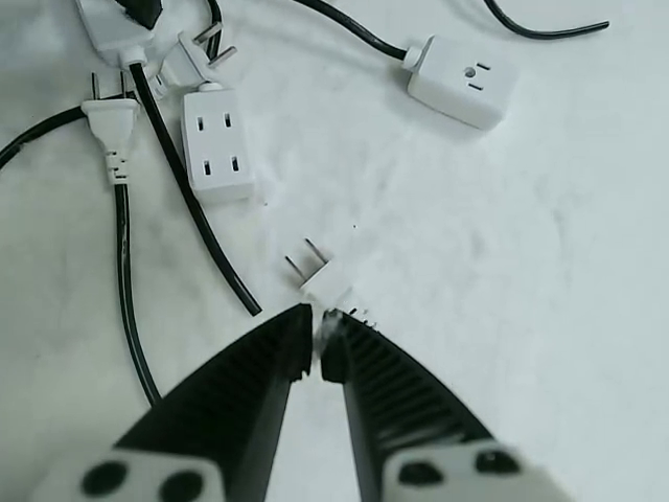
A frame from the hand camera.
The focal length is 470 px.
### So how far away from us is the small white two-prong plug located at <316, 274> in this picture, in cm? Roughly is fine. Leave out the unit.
21

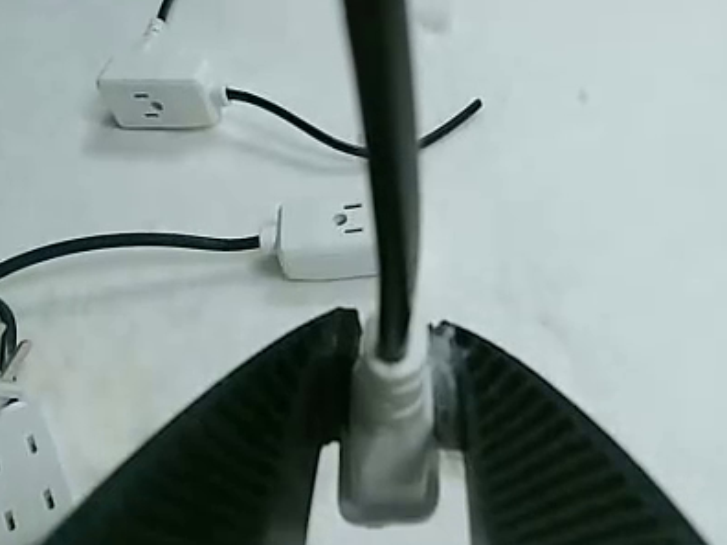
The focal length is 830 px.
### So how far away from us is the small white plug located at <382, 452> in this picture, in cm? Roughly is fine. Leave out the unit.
12

